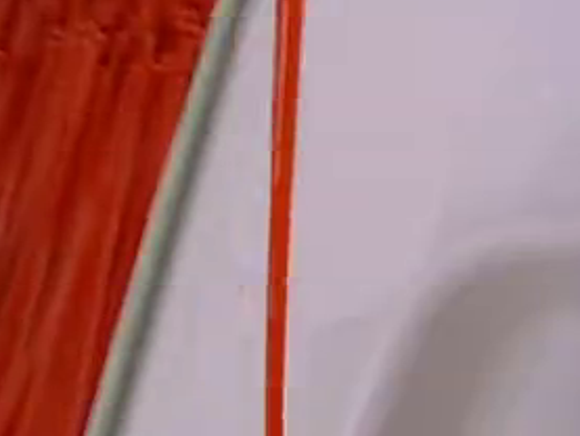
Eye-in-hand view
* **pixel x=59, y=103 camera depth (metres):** 0.360
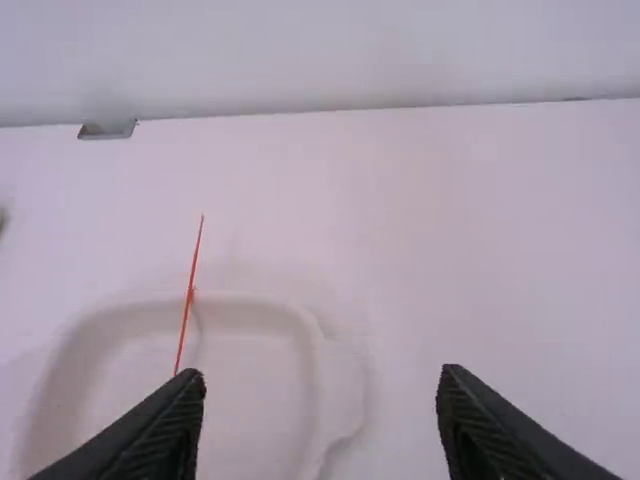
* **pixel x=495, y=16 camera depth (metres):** 0.404
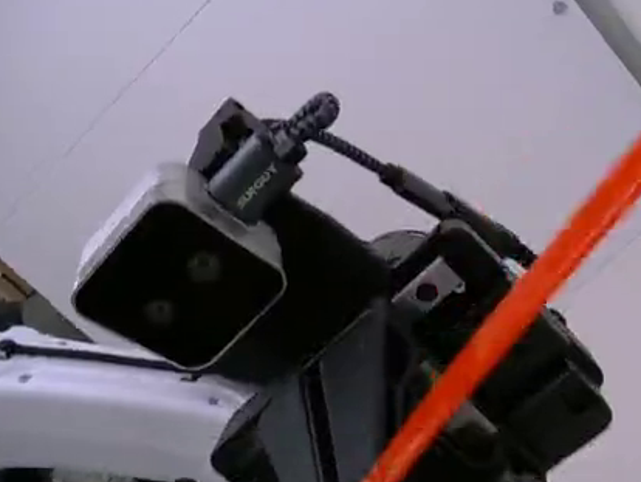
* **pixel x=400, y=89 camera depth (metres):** 0.784
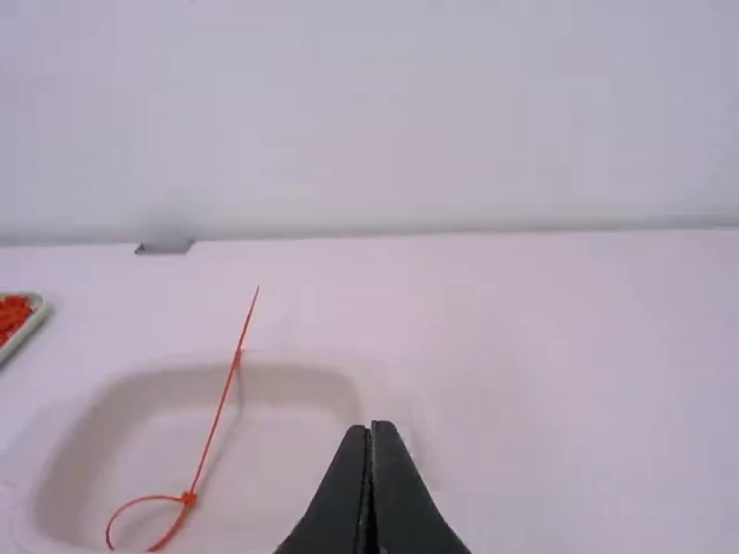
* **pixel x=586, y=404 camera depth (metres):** 0.336
